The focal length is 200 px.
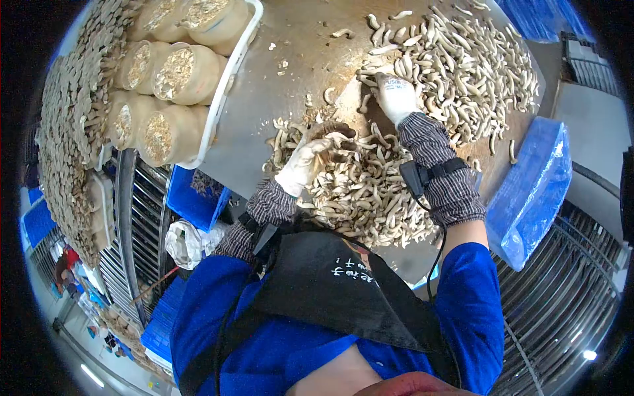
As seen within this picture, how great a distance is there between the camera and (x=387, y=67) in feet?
1.370

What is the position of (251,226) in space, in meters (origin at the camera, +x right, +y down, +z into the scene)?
(-0.147, 0.055, 0.364)

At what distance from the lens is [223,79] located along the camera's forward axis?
0.337 metres

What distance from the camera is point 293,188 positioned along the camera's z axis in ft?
1.294

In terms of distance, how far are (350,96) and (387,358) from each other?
0.511 metres

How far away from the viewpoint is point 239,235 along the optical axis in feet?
1.160

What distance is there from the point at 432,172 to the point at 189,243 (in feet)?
4.217

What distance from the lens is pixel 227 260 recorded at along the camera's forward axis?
308mm

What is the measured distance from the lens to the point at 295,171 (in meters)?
0.372

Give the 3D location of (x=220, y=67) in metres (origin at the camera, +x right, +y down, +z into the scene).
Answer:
(-0.227, -0.274, 0.314)

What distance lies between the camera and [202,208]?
1255mm

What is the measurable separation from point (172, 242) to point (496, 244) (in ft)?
5.675

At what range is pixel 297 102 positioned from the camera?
1.469 feet

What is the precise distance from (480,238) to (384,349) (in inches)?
9.24

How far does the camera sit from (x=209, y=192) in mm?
1293

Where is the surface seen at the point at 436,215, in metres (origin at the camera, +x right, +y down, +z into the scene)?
(0.197, 0.032, 0.331)
